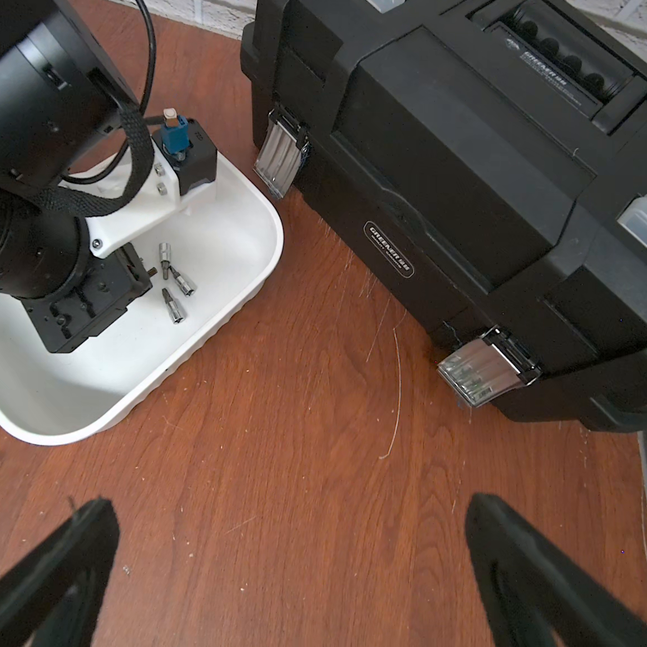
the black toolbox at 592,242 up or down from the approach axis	Up.
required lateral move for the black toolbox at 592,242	Right.
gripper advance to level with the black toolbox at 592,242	0.144 m.
